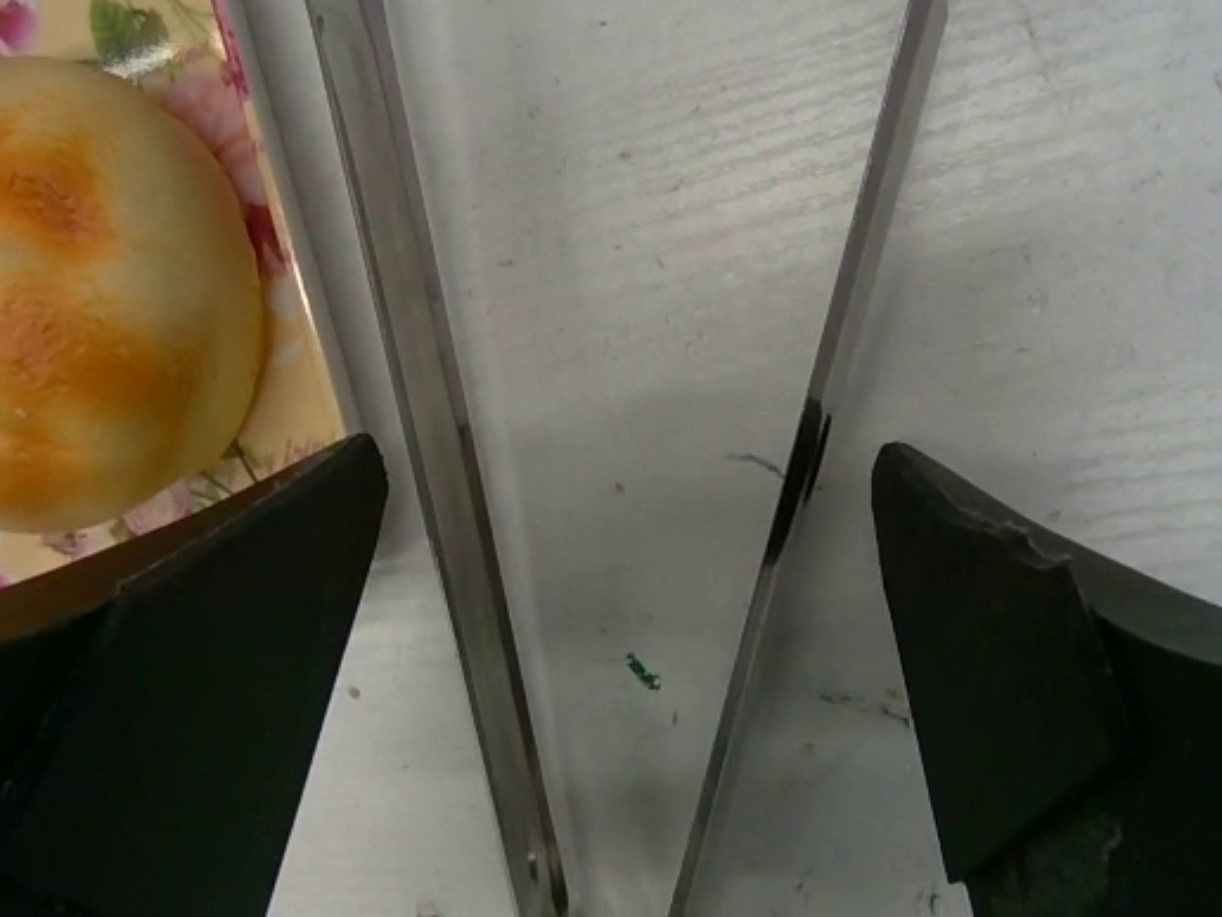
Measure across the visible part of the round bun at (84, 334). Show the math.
True span ≈ 7.7 cm
Edges: (84, 67), (84, 527)
Span in pixels = 527 - 67 = 460 px
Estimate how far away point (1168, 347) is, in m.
0.142
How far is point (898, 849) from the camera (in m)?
0.162
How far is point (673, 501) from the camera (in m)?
0.165
